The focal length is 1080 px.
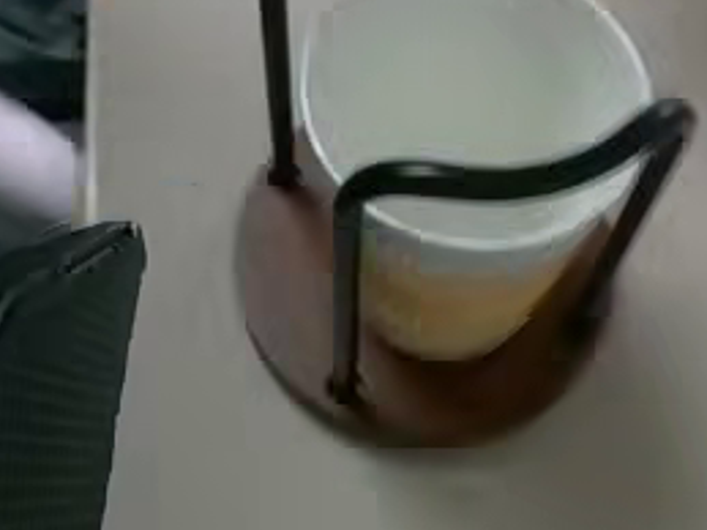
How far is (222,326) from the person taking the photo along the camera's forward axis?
11.98 inches

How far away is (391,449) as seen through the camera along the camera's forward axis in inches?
11.49

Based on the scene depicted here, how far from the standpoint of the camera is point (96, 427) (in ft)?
0.306

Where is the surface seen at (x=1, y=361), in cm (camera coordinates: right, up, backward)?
(-2.3, -0.6, -7.3)

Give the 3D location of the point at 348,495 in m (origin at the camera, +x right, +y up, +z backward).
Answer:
(-0.001, -0.059, -0.287)

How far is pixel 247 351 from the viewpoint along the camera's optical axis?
302mm

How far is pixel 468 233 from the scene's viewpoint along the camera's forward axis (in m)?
0.220

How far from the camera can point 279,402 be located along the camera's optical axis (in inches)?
11.66

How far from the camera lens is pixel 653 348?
0.305m

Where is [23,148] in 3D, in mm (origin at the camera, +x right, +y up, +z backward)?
(-159, 57, -523)

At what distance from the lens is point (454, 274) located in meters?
0.229

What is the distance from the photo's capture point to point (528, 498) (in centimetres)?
28.9

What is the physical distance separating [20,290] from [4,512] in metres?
0.015

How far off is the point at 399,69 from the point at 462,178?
0.053 m

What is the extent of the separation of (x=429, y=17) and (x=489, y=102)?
0.023 m
